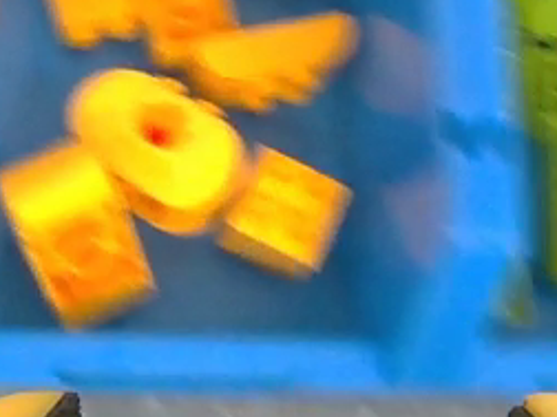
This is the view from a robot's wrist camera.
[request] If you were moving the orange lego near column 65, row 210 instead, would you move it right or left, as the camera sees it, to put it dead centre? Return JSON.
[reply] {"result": "right"}
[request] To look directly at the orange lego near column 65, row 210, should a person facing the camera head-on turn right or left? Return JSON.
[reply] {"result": "right"}
